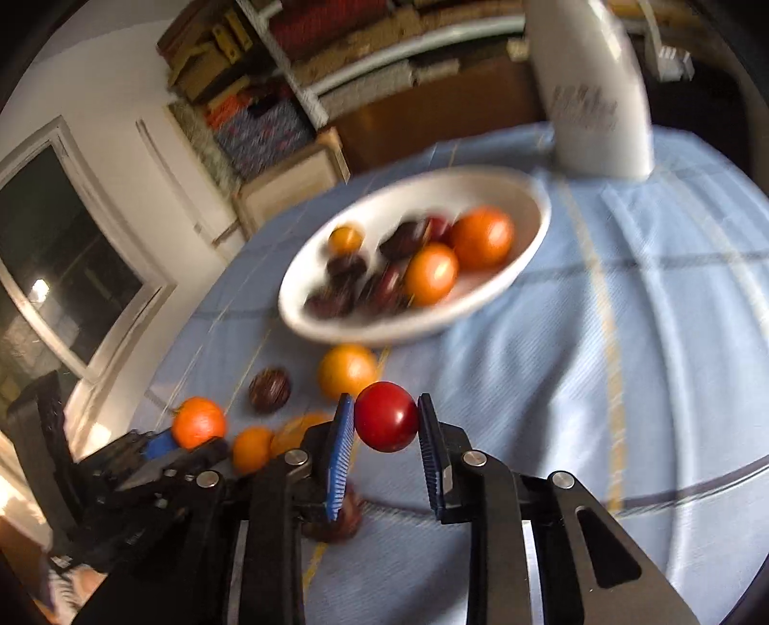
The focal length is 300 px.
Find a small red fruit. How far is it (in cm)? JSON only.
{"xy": [387, 416], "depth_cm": 10.8}
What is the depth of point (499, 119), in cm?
81.1
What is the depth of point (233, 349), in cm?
32.0
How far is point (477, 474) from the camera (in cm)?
6.9
